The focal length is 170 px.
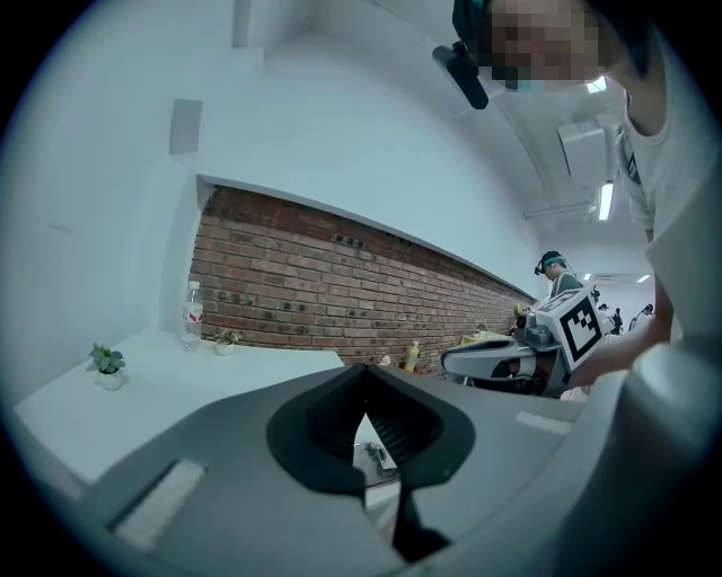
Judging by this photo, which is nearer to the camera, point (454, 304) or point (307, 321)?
point (307, 321)

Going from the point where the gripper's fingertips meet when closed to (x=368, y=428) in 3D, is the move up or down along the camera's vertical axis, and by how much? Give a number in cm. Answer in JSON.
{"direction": "down", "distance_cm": 26.2}

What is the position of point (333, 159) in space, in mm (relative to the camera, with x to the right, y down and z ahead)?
(-147, -631, 735)

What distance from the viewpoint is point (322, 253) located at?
87.9cm

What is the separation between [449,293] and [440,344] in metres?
0.446

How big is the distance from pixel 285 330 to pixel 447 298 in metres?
1.246

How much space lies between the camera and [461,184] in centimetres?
125.9

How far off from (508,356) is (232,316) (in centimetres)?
94.8

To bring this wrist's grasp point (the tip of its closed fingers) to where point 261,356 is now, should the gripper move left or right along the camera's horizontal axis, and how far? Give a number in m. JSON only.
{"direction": "left", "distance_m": 0.363}

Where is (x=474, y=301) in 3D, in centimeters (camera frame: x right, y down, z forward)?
(116.2, 16.7, 159.5)

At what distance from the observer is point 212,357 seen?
0.407 metres

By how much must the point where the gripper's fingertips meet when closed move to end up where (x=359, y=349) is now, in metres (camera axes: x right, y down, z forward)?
(-0.029, 0.341, 0.895)

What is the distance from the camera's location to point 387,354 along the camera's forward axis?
3.617ft

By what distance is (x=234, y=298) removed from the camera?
2.274 ft

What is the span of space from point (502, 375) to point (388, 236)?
39.80 inches

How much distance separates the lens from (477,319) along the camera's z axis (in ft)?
5.431

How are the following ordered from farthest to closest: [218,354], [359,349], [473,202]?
1. [473,202]
2. [359,349]
3. [218,354]

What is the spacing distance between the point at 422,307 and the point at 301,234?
956 mm

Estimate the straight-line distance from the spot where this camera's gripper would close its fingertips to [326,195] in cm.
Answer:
80.6

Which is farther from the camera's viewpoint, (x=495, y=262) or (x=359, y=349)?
(x=495, y=262)

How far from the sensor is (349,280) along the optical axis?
0.957 m

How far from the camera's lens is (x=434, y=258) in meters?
1.270

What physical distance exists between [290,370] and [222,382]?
0.680 ft

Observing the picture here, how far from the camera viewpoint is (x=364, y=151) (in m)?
0.812

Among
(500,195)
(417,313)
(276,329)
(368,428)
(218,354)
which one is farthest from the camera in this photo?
(500,195)

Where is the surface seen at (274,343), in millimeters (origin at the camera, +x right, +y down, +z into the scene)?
(-444, 292, 783)

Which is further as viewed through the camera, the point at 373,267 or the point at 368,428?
the point at 373,267
